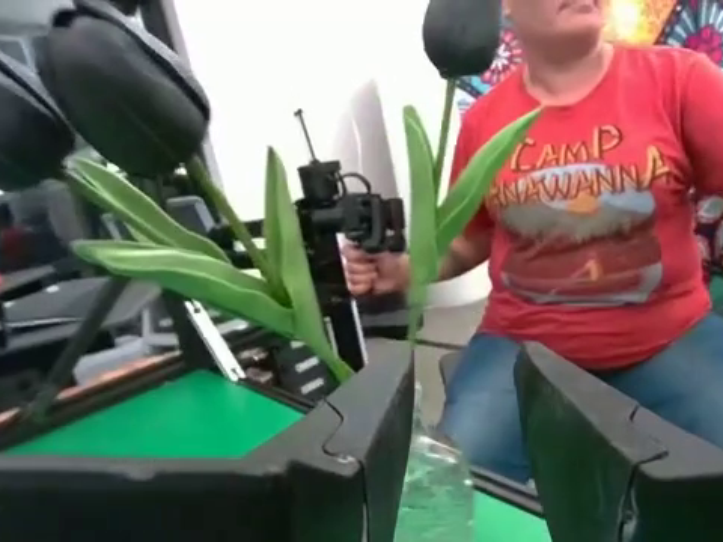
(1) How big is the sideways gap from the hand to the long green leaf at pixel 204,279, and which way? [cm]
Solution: left by 8.7
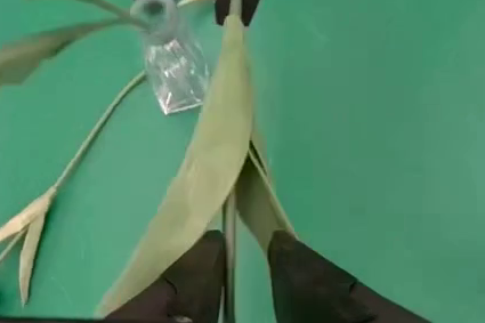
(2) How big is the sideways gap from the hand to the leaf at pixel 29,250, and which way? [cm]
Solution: left by 17.9
